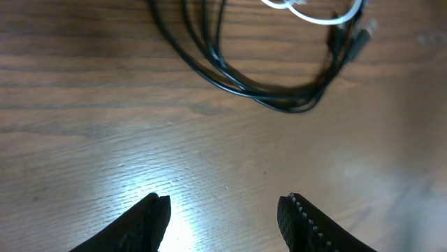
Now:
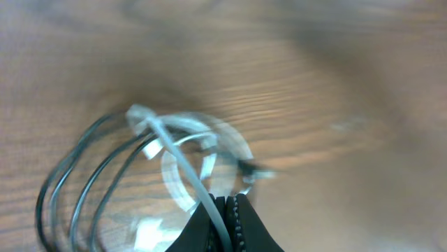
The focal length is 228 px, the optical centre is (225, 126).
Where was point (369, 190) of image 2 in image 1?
[425, 116]
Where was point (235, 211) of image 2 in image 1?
on the gripper
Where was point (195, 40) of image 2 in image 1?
out of view
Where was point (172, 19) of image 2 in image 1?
out of view
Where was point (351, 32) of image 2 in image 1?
out of view
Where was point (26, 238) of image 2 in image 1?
[96, 119]
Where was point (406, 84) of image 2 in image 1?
out of view
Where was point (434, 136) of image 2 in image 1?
out of view
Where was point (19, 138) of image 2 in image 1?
out of view
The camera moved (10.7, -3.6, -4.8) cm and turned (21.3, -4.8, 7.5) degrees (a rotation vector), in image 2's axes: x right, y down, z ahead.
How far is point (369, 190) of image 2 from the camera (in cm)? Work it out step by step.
Match in image 1: (425, 116)
Lens distortion: small
Without the rotation = (425, 116) rotated by (-21.3, 4.8, -7.5) degrees = (472, 175)
Disparity in x = 472 − 369 = 103 px
Pixels from centre = 472 − 225 = 247 px
Depth = (focal length × move right − pixels from centre × move ahead) ÷ disparity = (228 × 10.7 − 247 × (-4.8)) ÷ 103 = (2439.6 − (-1185.6)) ÷ 103 = 3625.2 ÷ 103 = 35.2 cm
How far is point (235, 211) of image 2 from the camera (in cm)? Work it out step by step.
Match in image 1: it moves with the camera, so can't triangulate
Depth ≈ 8.0 cm
